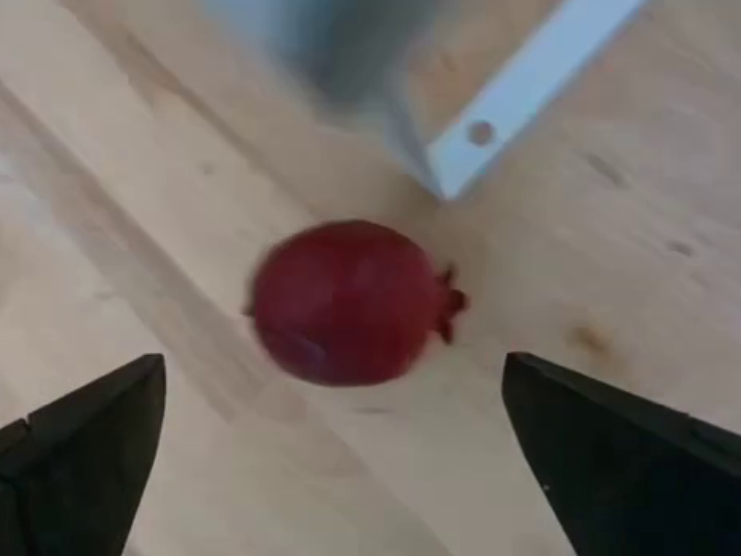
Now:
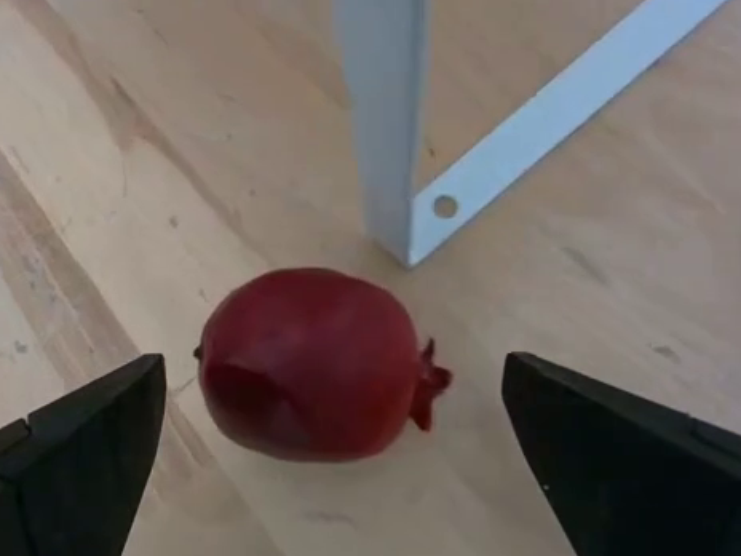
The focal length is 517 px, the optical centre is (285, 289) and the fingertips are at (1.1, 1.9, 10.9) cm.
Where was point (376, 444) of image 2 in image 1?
[399, 370]
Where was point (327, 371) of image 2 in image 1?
[356, 324]
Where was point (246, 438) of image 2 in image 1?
[294, 373]
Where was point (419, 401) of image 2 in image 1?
[441, 321]
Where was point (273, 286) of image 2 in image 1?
[304, 249]
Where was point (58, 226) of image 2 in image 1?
[107, 185]
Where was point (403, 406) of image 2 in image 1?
[422, 334]
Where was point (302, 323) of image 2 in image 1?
[330, 283]
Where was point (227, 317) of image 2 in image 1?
[266, 281]
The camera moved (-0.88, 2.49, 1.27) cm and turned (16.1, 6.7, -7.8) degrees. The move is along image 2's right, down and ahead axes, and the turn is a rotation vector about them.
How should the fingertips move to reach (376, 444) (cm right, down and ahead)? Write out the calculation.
In image 1: (399, 370)
Lens distortion: small
With the camera's turn undone = (399, 370) rotated by (-16.1, -6.7, 7.8) degrees = (321, 539)
Disparity in y = 539 - 444 = 95 px
Pixels from centre = 539 - 289 = 250 px
Depth = (focal length × move down - pixels from centre × move ahead) / disparity = (517 × 2.49 - 250 × 1.27) / 95 = (1287.33 - 317.5) / 95 = 969.83 / 95 = 10.2 cm
Right of the camera = (x - centre x) × depth / focal length = (376 - 285) × 10.2 / 517 = 1.8 cm
Down from the camera = (y - centre y) × depth / focal length = (444 - 289) × 10.2 / 517 = 3.1 cm
From the fingertips = (right, down, depth) - fingertips = (1.8, 3.1, 10.2) - (1.1, 1.9, 10.9) = (0.7, 1.2, -0.7) cm
If I closed now, would that point be between the fingertips? yes
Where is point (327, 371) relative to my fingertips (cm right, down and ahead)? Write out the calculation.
In image 1: (356, 324)
Lens distortion: small
With the camera's turn undone = (356, 324) rotated by (-16.1, -6.7, 7.8) degrees = (281, 481)
Disparity in y = 481 - 371 = 110 px
Pixels from centre = 481 - 289 = 192 px
Depth = (focal length × move down - pixels from centre × move ahead) / disparity = (517 × 2.49 - 192 × 1.27) / 110 = (1287.33 - 243.84) / 110 = 1043.49 / 110 = 9.5 cm
Right of the camera = (x - centre x) × depth / focal length = (327 - 285) × 9.5 / 517 = 0.8 cm
Down from the camera = (y - centre y) × depth / focal length = (371 - 289) × 9.5 / 517 = 1.5 cm
From the fingertips = (right, down, depth) - fingertips = (0.8, 1.5, 9.5) - (1.1, 1.9, 10.9) = (-0.3, -0.4, -1.4) cm
If I closed now, would that point be between the fingertips? yes
